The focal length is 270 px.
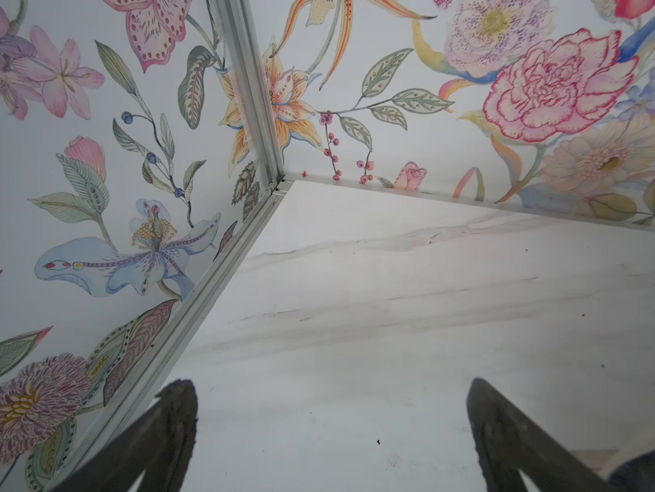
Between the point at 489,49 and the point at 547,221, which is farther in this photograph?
the point at 547,221

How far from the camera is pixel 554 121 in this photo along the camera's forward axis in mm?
379

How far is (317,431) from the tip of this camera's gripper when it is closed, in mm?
205

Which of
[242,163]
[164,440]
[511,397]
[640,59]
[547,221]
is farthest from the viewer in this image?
[242,163]

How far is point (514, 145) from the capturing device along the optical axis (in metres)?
0.41

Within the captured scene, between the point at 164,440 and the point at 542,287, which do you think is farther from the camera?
the point at 542,287

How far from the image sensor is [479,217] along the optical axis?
0.43m

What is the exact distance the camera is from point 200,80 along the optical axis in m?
0.38

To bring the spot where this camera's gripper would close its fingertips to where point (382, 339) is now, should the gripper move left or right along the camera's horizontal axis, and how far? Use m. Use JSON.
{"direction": "right", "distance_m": 0.061}

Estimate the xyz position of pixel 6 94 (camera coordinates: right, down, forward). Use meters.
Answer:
(-0.252, -0.111, 0.219)

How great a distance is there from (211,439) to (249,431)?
0.117 ft

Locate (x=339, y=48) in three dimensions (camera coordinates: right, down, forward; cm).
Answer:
(1.8, -27.4, 40.4)

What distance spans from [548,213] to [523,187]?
0.06 meters

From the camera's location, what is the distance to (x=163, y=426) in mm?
80

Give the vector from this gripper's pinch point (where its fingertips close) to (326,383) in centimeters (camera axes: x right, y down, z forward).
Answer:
(-0.3, 8.6, 19.5)

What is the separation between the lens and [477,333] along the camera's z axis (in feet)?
1.02

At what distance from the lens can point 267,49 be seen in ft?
1.43

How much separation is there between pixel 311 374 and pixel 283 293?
0.11 m

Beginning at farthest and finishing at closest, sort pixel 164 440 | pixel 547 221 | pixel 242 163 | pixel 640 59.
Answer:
1. pixel 242 163
2. pixel 547 221
3. pixel 640 59
4. pixel 164 440

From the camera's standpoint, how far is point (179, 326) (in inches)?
14.76

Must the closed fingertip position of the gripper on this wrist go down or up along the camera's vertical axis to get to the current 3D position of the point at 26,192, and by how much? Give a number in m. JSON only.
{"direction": "up", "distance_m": 0.092}

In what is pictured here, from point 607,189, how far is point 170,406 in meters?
0.59

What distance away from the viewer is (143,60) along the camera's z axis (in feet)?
1.01

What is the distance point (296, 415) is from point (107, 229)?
0.28 metres

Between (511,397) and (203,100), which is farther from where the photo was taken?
(203,100)

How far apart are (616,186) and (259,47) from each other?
0.59 meters

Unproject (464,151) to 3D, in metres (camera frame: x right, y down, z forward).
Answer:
(0.225, -0.145, 0.443)
